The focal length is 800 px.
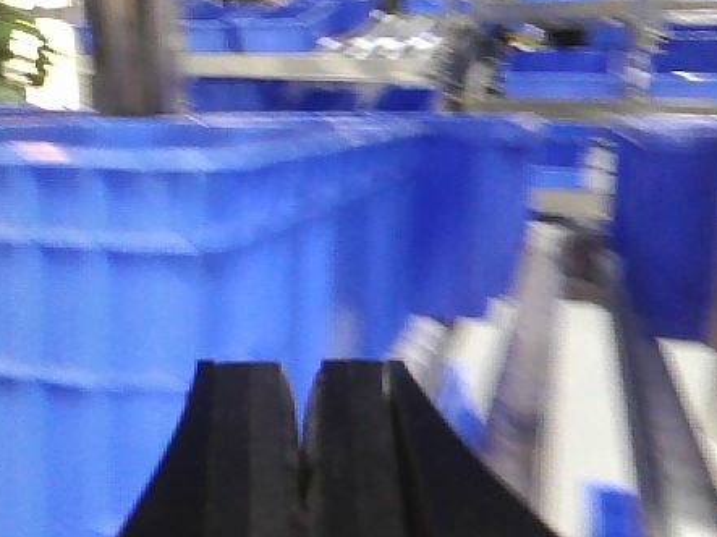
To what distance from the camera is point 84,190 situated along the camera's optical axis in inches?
9.16

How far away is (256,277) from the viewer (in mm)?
294

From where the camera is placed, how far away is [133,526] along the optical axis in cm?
7.9

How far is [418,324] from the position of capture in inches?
25.80

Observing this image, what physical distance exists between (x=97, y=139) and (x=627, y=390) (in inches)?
18.24

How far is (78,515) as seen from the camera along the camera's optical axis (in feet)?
0.899

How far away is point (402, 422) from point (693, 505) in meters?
0.336

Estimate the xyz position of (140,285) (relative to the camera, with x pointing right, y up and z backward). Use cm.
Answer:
(-6.8, -0.5, -24.4)

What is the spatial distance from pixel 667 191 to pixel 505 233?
0.127 meters

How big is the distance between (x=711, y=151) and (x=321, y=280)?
0.387m

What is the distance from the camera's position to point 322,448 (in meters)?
0.095

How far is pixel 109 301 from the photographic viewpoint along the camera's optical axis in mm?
246

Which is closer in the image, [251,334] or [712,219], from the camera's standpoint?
[251,334]

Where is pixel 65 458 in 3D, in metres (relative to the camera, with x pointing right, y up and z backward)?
(-0.099, -0.064, -0.268)

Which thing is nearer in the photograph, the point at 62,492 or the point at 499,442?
the point at 62,492

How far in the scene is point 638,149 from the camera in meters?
0.673

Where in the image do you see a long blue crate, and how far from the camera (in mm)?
(106, 324), 248 mm

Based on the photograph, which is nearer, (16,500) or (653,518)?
(16,500)
